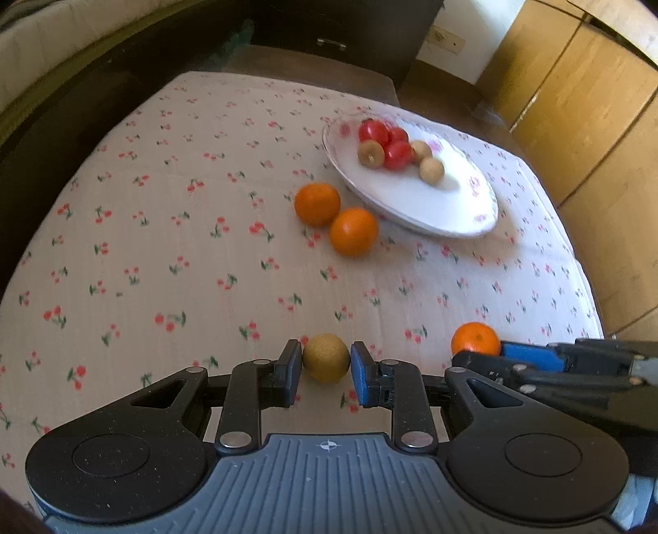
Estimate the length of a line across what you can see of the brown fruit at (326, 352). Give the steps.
Real span ~ 2.5 cm
Endpoints: (326, 333), (326, 383)
Span in the image = 383 - 333 = 50 px
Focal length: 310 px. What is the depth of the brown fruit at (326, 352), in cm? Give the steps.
Depth = focal length * real span / span in the image = 310 * 2.5 / 50 = 15.5 cm
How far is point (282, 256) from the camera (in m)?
0.21
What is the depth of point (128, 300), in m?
0.15
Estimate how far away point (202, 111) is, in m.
0.28
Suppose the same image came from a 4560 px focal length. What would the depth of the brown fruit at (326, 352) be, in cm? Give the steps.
Depth = focal length * real span / span in the image = 4560 * 2.5 / 50 = 228.0 cm
